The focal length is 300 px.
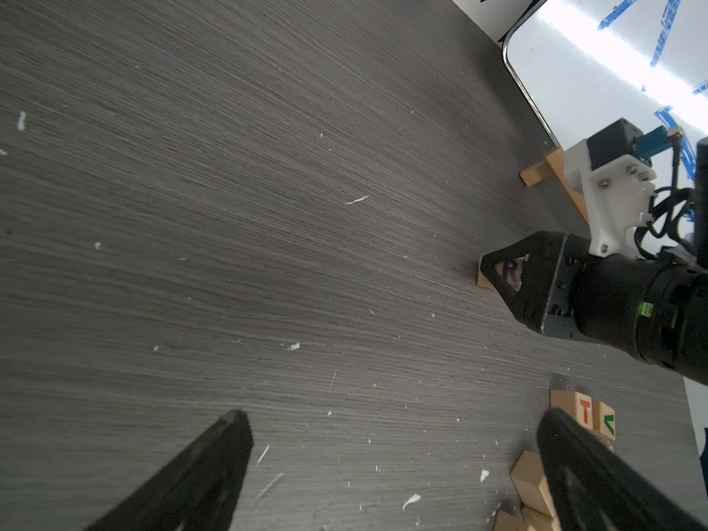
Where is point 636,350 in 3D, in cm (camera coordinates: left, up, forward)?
(-15.8, -4.4, 15.4)

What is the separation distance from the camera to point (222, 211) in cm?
20.4

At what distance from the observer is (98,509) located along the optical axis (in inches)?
6.01

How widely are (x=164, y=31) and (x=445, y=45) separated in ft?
1.013

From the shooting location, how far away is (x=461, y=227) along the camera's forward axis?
30.6 centimetres

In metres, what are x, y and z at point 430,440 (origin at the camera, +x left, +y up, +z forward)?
(-0.062, -0.128, 0.235)

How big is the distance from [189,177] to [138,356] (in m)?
0.100

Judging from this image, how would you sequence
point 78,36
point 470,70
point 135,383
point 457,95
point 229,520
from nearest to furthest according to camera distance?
point 229,520
point 135,383
point 78,36
point 457,95
point 470,70

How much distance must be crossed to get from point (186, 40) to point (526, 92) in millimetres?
340

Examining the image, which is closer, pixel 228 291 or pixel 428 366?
pixel 228 291

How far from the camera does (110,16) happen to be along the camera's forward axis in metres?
0.200

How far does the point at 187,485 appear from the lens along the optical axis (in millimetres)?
74

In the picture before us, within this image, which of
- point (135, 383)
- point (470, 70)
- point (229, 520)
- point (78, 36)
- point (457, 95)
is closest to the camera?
point (229, 520)

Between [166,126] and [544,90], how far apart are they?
37.6 cm

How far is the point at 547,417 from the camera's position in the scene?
0.087 m

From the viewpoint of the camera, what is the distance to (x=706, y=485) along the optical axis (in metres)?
0.485

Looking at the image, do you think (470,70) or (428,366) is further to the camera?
(470,70)

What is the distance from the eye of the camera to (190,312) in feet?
0.605

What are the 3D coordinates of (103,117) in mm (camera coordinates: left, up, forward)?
(141, 79, 187)

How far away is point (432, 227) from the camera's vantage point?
287mm

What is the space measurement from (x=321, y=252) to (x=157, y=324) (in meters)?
0.104

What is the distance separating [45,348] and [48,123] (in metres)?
0.109

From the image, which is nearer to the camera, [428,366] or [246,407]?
[246,407]
